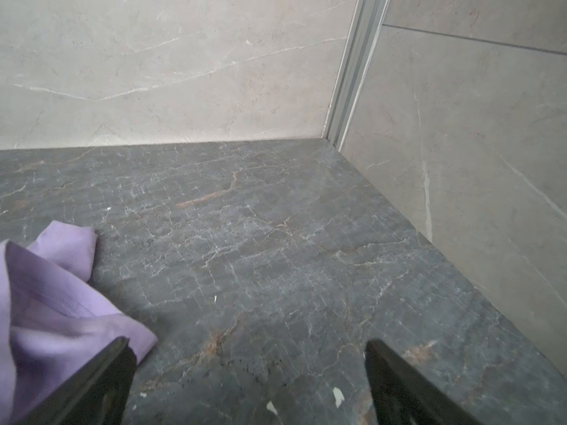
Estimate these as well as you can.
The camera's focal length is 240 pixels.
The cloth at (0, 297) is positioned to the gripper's left.
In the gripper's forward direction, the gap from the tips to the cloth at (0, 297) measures 0.041 m.
